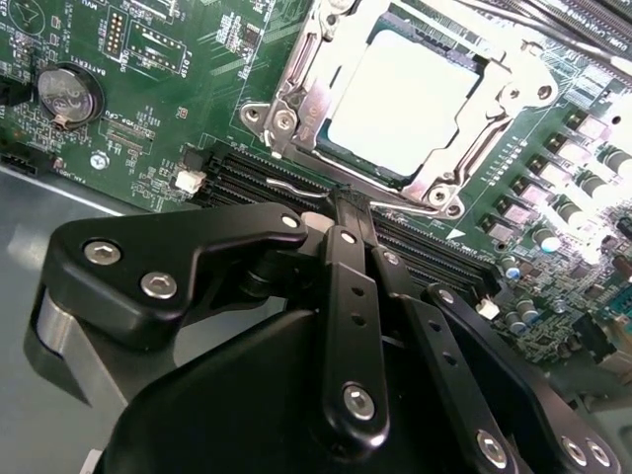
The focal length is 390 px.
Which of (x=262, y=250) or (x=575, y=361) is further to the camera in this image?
(x=575, y=361)

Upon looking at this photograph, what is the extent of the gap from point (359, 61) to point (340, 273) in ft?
0.253

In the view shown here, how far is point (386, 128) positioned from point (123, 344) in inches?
4.46

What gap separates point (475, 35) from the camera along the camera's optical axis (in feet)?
0.430

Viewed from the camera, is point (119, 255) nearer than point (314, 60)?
Yes

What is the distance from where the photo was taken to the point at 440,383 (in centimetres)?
7.8

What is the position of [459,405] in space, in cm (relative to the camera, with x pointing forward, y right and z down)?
(7.3, 2.7, 3.2)

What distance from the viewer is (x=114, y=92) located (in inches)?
5.90

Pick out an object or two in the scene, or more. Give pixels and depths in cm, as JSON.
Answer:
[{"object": "coin battery", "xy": [68, 94], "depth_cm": 14.5}, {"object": "cpu", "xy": [405, 99], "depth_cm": 13.9}, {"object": "cover", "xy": [449, 182], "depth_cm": 15.7}]

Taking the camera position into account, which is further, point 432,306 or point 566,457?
point 432,306

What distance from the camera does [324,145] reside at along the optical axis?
0.501 feet

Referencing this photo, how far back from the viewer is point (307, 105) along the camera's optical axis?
14.2 cm

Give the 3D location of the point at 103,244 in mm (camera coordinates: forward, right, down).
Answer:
(76, -42, 2)

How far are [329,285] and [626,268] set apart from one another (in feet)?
0.527

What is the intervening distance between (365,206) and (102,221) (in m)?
0.097

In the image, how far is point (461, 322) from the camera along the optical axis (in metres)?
0.109

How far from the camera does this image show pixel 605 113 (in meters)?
0.146

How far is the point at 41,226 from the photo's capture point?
151 mm
